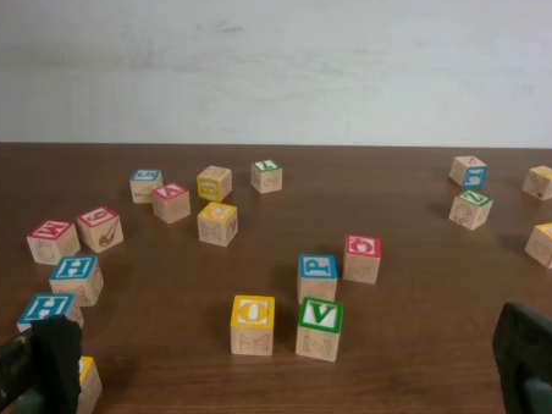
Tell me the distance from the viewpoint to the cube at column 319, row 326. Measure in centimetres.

Its depth is about 27.5 centimetres.

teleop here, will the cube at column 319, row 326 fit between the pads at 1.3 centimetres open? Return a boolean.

false

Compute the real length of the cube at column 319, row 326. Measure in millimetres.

Maybe 41 millimetres.

